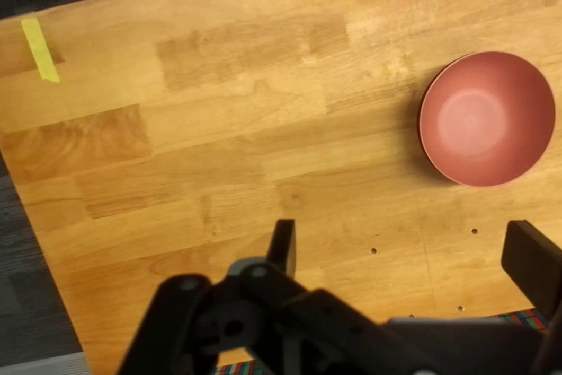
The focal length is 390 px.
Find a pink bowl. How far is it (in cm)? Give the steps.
Position in the image: (488, 107)
Edges: (419, 119), (554, 119)
Size in pixels = 554 - 419 = 135 px
Real size ~ 17.5 cm
Distance from the camera = focal length * real size / size in pixels = 390 * 17.5 / 135 = 50.6 cm
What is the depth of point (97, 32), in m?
0.547
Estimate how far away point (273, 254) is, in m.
0.128
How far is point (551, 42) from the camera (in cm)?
54.6
